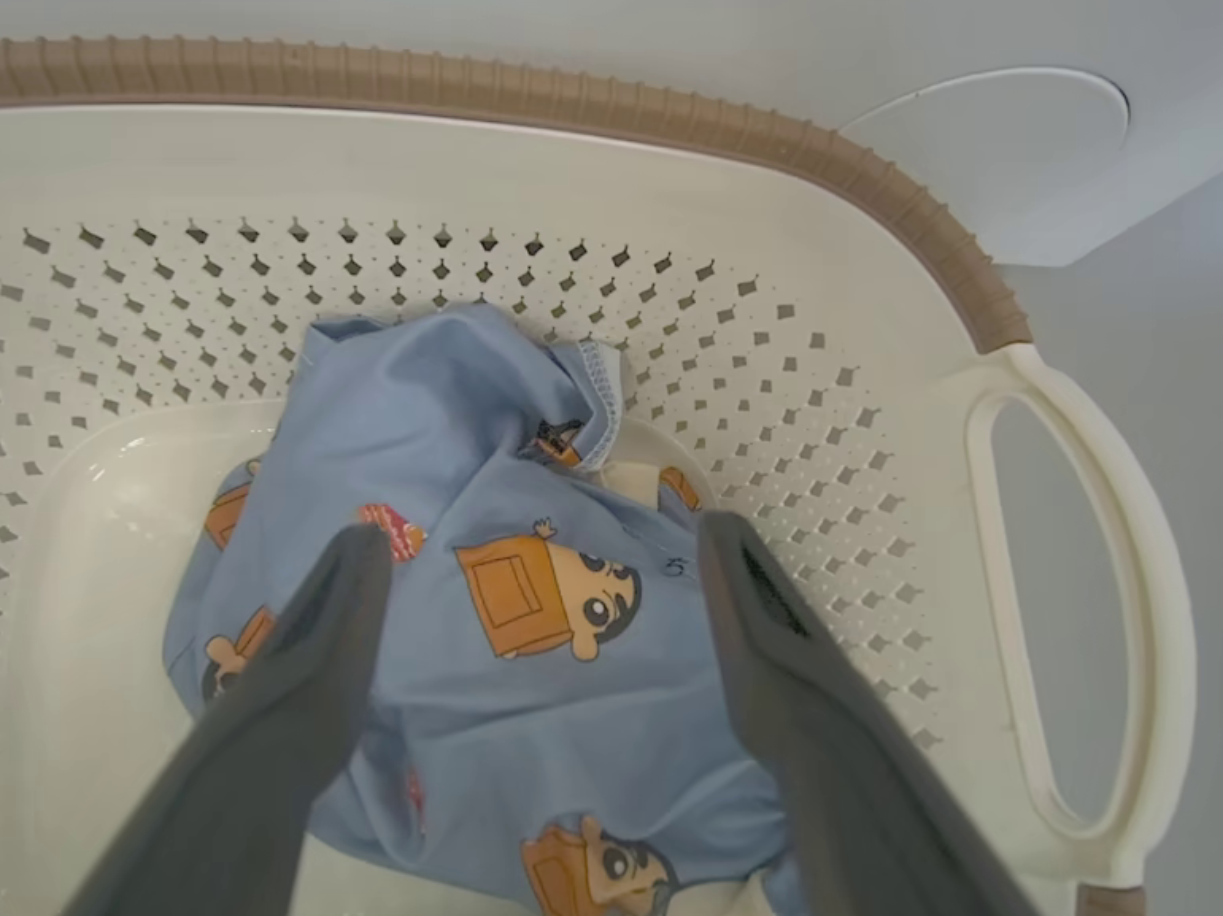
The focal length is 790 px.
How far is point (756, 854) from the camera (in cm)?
21.1
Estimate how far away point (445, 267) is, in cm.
22.6
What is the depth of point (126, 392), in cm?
25.3
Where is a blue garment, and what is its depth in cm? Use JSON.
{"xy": [550, 785], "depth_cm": 21.6}
